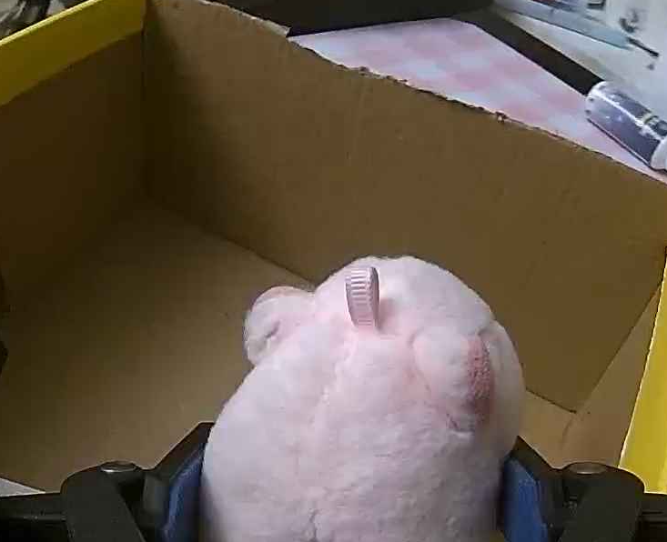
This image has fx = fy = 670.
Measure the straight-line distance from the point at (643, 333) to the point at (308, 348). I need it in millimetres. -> 147 millimetres
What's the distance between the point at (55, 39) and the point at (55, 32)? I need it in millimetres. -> 3 millimetres
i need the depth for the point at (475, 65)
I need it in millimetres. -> 524 millimetres
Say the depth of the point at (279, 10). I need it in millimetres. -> 489 millimetres
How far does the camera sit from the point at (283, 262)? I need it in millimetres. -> 312 millimetres
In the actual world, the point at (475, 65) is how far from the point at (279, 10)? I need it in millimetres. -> 163 millimetres
